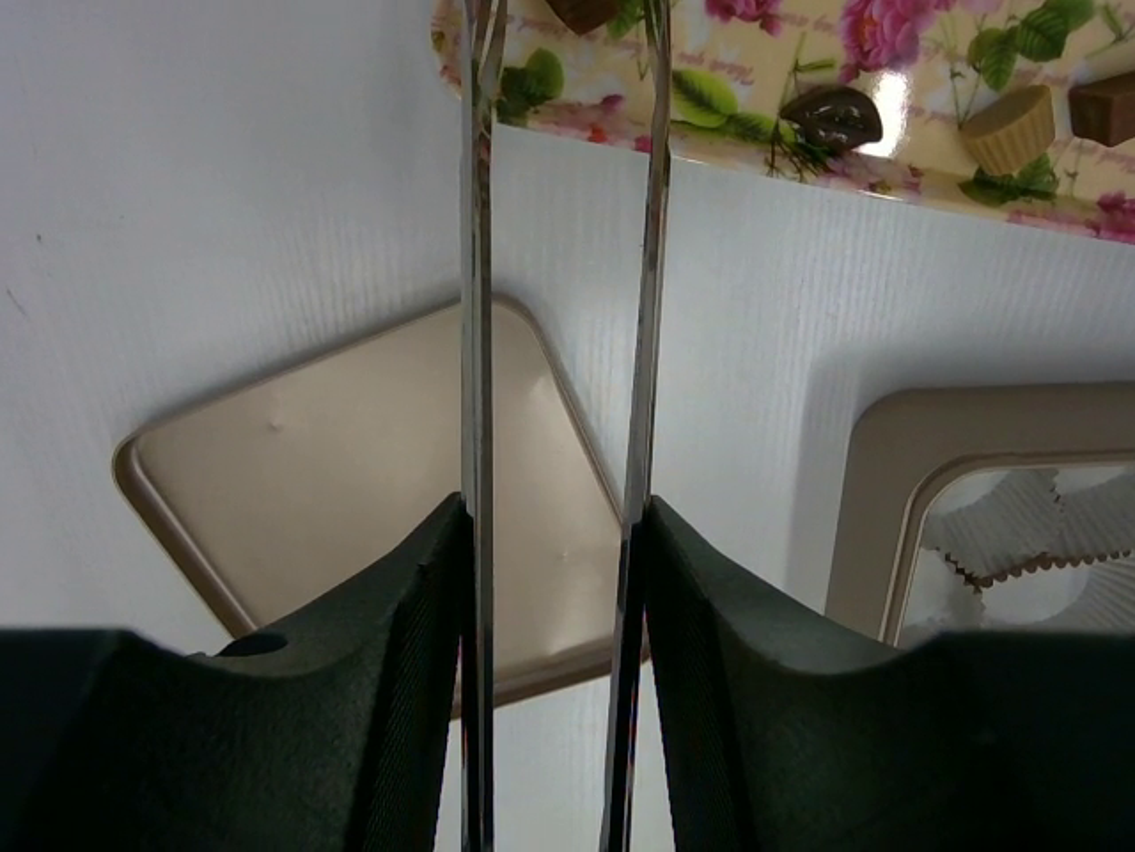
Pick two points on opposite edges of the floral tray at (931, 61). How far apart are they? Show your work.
Actual span ≈ 12.8 cm
Edge pixels: (674, 121), (1068, 121)
Span in pixels = 1068 - 674 = 394 px
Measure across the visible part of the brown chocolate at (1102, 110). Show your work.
Actual span ≈ 1.9 cm
Edge pixels: (1102, 80), (1102, 144)
Span in pixels = 144 - 80 = 64 px
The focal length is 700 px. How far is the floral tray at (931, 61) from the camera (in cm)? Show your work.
Depth = focal length × actual span / span in pixels = 700 × 12.8 / 394 = 22.7 cm
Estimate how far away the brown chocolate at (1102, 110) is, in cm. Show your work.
Depth = focal length × actual span / span in pixels = 700 × 1.9 / 64 = 20.8 cm
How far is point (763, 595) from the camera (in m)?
0.09
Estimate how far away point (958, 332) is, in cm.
25.8
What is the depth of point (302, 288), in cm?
25.5
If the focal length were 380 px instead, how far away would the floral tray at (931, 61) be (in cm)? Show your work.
Depth = focal length × actual span / span in pixels = 380 × 12.8 / 394 = 12.3 cm
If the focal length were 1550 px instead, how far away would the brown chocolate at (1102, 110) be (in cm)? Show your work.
Depth = focal length × actual span / span in pixels = 1550 × 1.9 / 64 = 46.0 cm
